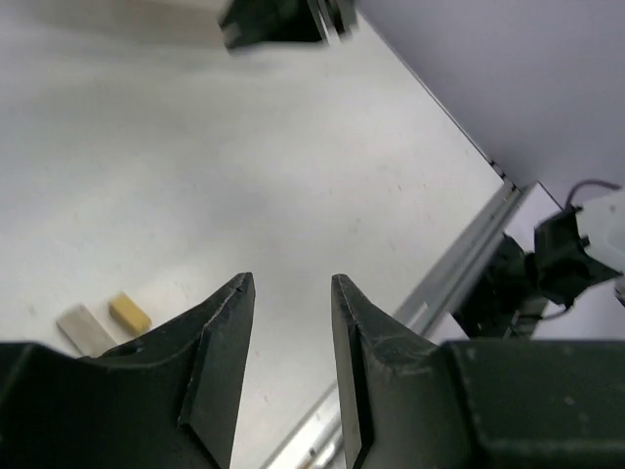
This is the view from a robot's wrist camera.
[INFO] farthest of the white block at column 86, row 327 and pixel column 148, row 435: the white block at column 86, row 327
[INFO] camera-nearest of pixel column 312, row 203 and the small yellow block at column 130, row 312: the small yellow block at column 130, row 312
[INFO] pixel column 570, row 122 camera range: 61 centimetres
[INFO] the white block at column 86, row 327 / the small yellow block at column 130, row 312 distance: 3 centimetres
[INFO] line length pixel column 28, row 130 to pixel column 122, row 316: 19 centimetres
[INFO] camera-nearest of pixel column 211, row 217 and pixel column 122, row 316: pixel column 122, row 316
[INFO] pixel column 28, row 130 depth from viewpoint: 33 centimetres
